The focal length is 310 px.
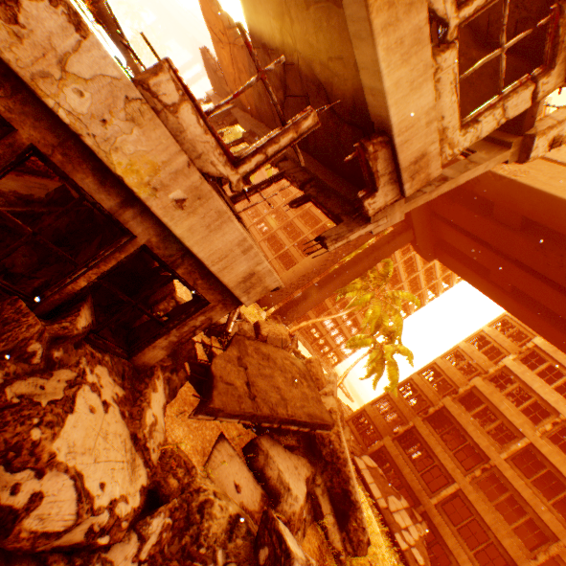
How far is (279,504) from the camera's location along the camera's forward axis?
6484 millimetres

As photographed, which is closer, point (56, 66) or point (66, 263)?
point (56, 66)

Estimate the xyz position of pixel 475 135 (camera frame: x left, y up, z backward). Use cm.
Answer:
(-294, 225, -466)

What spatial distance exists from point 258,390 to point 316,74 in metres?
6.41

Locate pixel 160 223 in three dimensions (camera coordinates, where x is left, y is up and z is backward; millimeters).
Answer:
(1469, 712, -3664)

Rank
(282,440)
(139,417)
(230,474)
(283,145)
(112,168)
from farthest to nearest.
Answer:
1. (282,440)
2. (230,474)
3. (139,417)
4. (283,145)
5. (112,168)

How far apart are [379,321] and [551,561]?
27.5 metres

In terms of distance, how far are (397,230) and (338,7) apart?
74.1 ft

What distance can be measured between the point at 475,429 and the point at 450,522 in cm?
665

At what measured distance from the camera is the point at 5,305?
3324 mm

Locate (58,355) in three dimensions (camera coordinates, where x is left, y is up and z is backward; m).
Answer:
(2.47, -0.80, -3.38)

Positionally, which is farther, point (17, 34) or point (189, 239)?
point (189, 239)

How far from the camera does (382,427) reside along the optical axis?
3127cm

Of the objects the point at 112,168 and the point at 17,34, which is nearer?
the point at 17,34

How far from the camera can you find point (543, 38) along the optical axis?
15.5ft

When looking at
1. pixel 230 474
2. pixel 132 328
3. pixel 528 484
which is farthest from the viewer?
pixel 528 484

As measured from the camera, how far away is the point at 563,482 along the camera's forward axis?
2034 cm

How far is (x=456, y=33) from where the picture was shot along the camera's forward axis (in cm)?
364

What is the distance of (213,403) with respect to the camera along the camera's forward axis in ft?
19.0

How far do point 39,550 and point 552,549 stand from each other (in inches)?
1112

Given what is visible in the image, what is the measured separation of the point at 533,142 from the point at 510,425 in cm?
2549

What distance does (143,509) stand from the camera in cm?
397

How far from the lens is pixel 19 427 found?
8.38ft
